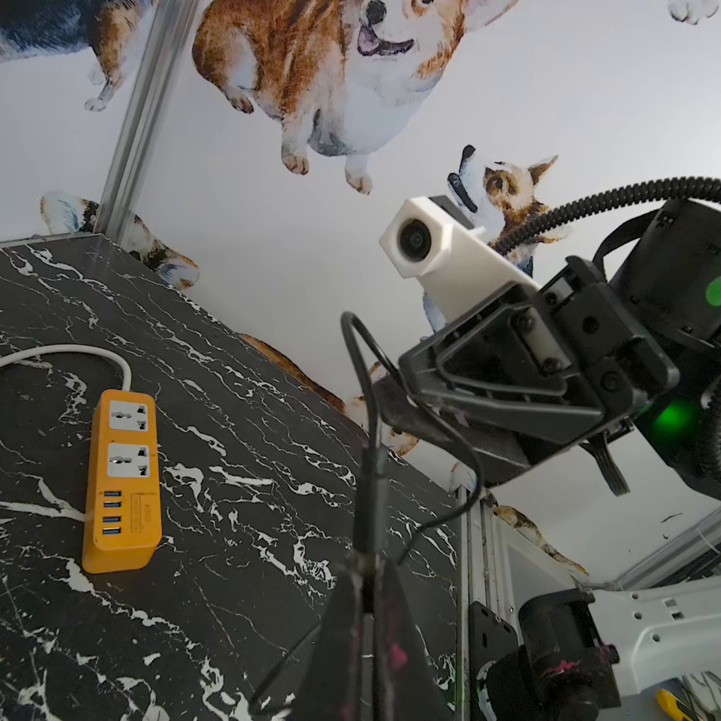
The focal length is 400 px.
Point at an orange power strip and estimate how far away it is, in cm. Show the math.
Location: (124, 482)
Edges: (120, 571), (133, 392)
Apparent size = √((133 − 120)² + (571 − 392)²) = 179 px
Real size ≈ 15.9 cm
Depth = focal length × real size ÷ apparent size = 400 × 15.9 ÷ 179 = 35.5 cm
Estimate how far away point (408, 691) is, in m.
0.06
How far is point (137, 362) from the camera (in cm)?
49.5
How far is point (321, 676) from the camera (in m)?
0.06
